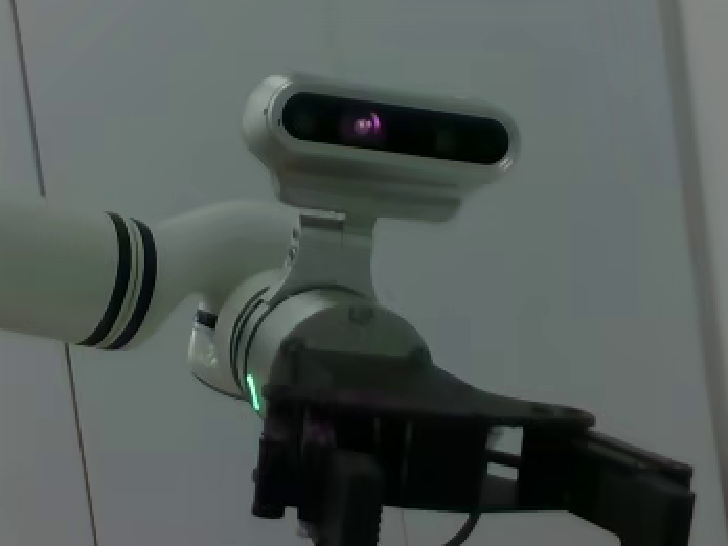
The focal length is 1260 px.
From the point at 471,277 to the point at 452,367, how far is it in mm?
112

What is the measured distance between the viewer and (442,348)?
1546 millimetres

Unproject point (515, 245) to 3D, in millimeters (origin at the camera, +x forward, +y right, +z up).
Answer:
(1534, 183, 33)

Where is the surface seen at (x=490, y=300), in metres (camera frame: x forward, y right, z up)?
(1.540, 0.153, -0.033)

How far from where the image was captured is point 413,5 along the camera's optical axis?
1.53m

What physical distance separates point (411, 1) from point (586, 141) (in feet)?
0.88

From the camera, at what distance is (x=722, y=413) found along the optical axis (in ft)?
4.93

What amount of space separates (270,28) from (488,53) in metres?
0.27

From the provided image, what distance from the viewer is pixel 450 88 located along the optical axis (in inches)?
60.40

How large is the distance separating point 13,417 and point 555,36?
2.641 ft

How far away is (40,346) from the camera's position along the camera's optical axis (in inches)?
61.43

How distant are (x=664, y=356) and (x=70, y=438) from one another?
72.9cm

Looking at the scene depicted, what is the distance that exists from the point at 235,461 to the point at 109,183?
1.252 feet

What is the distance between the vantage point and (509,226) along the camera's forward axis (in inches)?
60.36

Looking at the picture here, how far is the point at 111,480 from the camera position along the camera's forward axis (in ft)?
5.16

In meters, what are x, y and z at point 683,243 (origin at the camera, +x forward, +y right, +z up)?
(1.510, 0.374, 0.034)

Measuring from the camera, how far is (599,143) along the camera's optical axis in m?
1.51

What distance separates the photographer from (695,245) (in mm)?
1506
